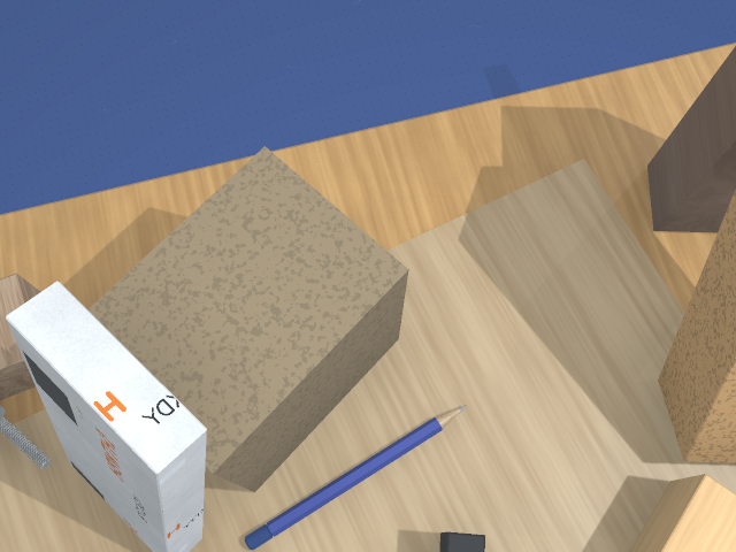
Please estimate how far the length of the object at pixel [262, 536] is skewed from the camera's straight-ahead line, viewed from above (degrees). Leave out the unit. 59
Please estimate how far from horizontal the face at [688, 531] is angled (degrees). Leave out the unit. 0
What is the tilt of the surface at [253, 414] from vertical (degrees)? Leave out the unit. 90
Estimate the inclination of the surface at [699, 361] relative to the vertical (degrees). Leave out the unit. 0
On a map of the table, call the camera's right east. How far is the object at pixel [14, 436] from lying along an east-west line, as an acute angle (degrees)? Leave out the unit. 38
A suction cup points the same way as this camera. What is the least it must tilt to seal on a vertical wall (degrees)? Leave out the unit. 71
